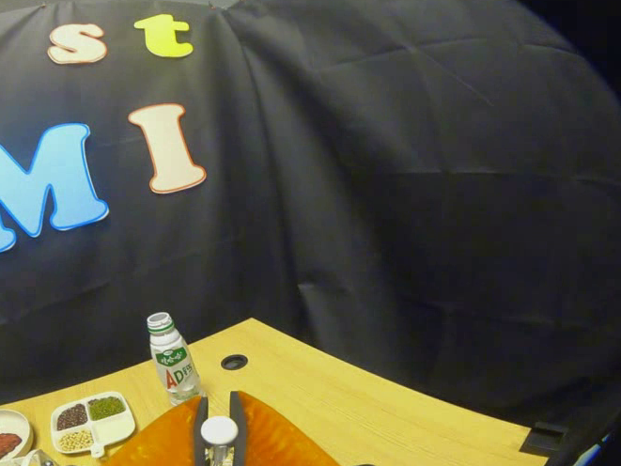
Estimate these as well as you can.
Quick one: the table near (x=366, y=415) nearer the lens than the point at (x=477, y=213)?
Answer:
Yes.
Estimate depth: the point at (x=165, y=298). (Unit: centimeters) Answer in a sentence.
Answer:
The distance from the camera to the point at (x=165, y=298) is 72.0 cm.
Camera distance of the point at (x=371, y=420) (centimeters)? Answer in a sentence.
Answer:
The camera sees the point at (x=371, y=420) at a depth of 35.5 cm.
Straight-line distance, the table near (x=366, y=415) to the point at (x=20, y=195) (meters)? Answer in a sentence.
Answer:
The 3D distance between the table near (x=366, y=415) and the point at (x=20, y=195) comes to 0.847 m.
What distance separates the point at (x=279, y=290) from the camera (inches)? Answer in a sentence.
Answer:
The camera is separated from the point at (x=279, y=290) by 39.3 in.
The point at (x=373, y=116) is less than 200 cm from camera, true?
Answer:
Yes.
